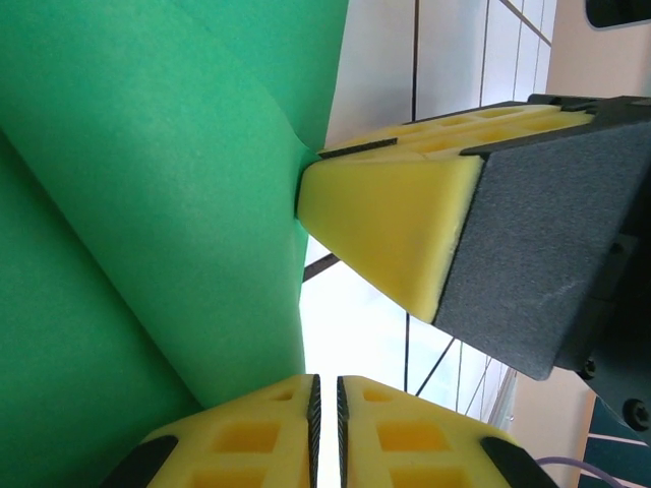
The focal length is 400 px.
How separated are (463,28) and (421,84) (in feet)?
0.187

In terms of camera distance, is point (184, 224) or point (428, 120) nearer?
point (184, 224)

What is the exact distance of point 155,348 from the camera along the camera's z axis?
0.236 ft

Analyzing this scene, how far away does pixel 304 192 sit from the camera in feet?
0.307

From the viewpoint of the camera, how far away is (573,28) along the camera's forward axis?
475 mm

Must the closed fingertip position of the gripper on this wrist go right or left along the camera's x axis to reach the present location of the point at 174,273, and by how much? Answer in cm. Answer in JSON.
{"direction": "left", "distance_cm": 2.7}

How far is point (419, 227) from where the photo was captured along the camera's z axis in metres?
0.077

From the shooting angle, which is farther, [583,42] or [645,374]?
[583,42]

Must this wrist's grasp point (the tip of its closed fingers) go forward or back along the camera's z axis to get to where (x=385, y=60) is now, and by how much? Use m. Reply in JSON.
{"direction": "forward", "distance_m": 0.033}

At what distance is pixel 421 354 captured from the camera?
204 millimetres

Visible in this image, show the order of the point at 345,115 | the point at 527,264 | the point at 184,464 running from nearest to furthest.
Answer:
the point at 184,464
the point at 527,264
the point at 345,115

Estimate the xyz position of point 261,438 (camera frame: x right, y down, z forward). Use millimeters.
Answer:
(-11, 34, 70)

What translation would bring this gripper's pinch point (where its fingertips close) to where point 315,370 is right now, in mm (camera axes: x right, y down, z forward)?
(-4, 3, 25)

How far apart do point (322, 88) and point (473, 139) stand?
39 millimetres

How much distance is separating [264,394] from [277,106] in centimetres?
5.7

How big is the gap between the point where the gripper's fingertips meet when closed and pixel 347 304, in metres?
0.040

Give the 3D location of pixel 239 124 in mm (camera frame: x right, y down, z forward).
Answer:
(-15, -22, 73)

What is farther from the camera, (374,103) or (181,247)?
(374,103)

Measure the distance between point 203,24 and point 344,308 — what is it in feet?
0.285

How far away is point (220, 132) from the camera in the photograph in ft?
0.230

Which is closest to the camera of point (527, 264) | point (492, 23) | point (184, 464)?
point (184, 464)

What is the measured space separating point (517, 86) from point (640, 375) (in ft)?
0.926

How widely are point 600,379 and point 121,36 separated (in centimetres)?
12.3

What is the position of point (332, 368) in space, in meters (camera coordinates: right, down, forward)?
(0.003, 0.039, 0.127)

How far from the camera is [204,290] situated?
0.072 m

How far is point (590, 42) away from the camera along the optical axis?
1.551 feet

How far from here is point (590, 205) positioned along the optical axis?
2.99 inches
